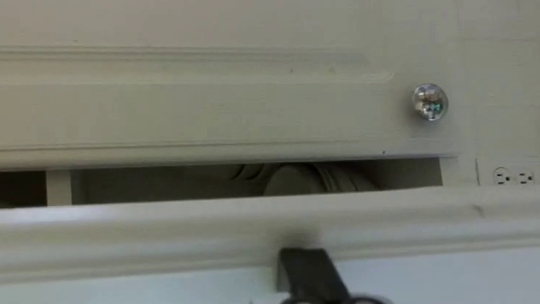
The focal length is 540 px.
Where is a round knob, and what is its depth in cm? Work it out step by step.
Location: (429, 102)
Edge pixels: (425, 83), (435, 121)
Span in pixels = √((435 - 425)² + (121 - 83)²) = 39 px
Actual span ≈ 3.2 cm
Distance = focal length × actual span / span in pixels = 540 × 3.2 / 39 = 44.3 cm
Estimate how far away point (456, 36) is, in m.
0.846
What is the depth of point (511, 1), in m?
0.874
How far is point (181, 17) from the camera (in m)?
0.416
